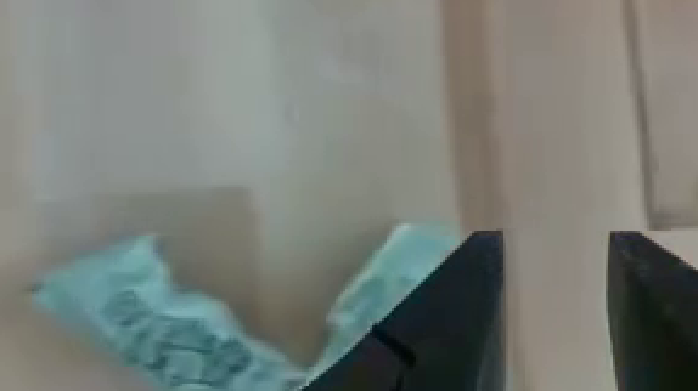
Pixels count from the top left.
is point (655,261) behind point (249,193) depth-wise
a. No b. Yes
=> a.
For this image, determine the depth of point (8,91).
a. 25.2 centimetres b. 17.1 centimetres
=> b.
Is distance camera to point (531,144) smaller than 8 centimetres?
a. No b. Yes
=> a.
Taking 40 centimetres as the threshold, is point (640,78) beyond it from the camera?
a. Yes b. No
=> b.
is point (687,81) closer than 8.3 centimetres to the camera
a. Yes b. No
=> b.
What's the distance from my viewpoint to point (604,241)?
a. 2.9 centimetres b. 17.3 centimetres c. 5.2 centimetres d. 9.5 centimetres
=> b.
